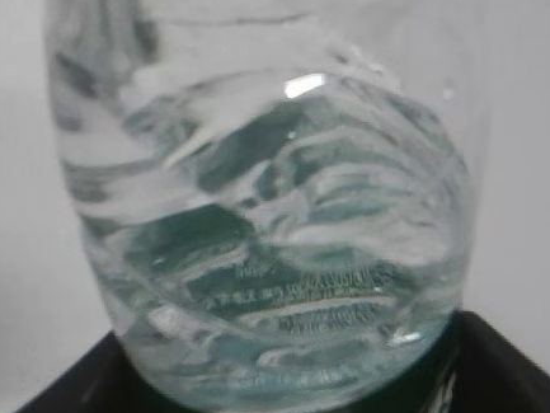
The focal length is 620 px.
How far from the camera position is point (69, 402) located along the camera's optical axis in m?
0.087

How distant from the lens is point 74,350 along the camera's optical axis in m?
0.237

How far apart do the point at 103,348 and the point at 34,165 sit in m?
0.214

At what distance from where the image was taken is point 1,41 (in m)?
0.346

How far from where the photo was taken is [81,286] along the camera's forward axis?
0.260 m

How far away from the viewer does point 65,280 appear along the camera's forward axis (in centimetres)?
25.8

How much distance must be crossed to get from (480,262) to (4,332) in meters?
0.284

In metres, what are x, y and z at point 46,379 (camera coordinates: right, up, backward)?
(-0.080, -0.061, -0.223)

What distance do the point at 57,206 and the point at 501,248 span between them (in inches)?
10.31

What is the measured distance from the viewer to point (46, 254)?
263 mm

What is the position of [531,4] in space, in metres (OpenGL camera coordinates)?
(0.150, 0.118, -0.363)

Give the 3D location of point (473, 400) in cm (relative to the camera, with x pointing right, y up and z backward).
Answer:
(3.2, -3.1, -9.8)

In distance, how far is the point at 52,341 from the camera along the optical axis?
23.5cm

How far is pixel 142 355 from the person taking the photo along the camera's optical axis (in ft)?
0.352

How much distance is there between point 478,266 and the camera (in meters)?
0.397
